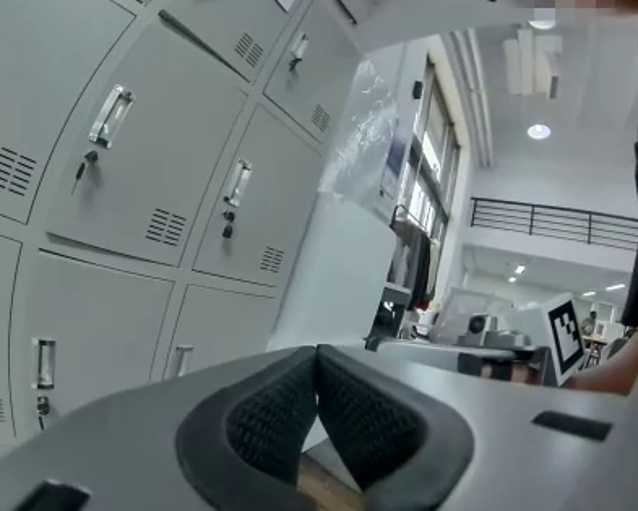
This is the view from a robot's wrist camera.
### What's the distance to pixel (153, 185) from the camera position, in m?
0.391 m

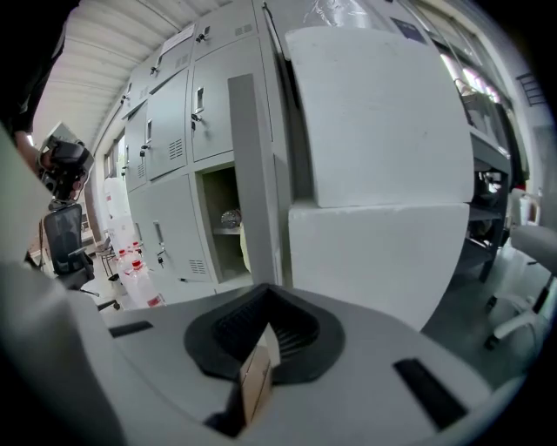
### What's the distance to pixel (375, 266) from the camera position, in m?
0.241 m

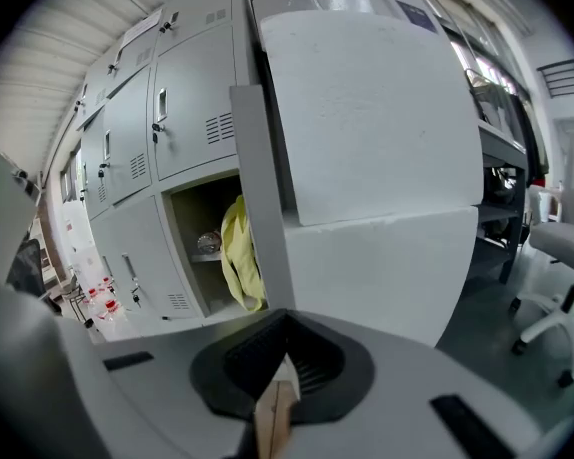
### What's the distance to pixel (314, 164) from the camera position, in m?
0.251 m

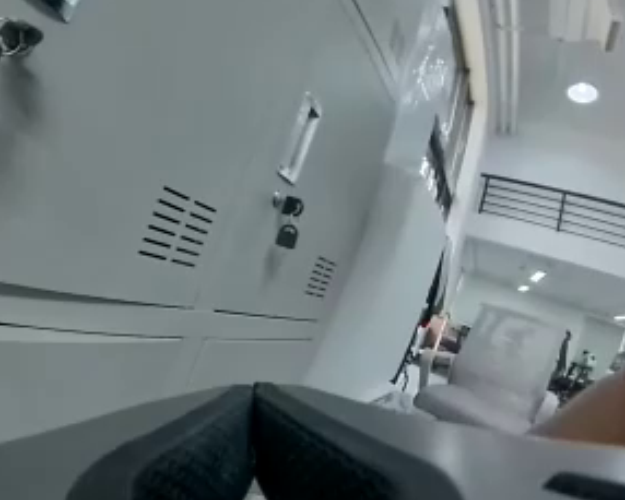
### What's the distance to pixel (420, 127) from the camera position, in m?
0.878 m

